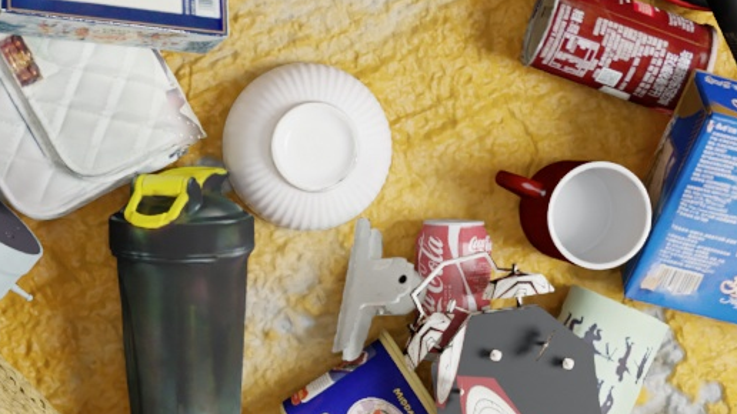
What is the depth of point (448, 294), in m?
0.89
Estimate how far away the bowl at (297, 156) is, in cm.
88.8
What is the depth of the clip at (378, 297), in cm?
88.9
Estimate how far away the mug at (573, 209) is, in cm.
91.5
